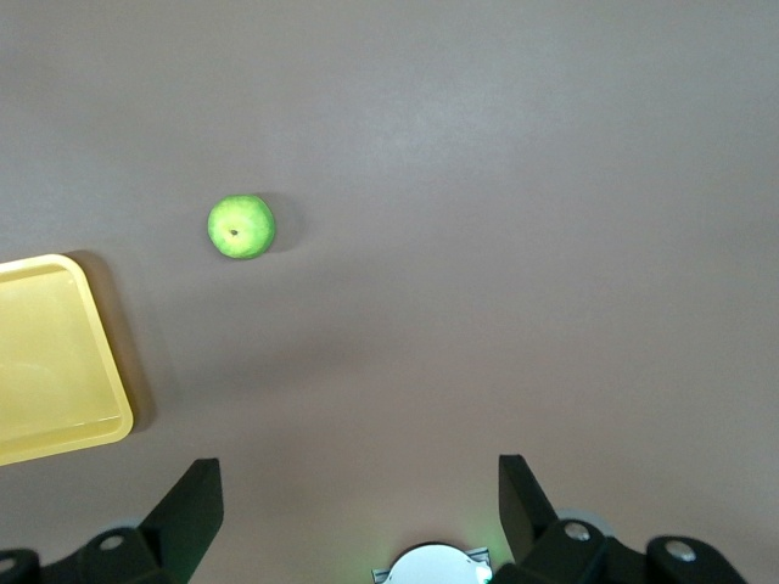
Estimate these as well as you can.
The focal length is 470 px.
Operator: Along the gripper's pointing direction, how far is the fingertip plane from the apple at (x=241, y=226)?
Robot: 40 centimetres.
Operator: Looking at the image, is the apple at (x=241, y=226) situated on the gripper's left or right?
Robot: Left.
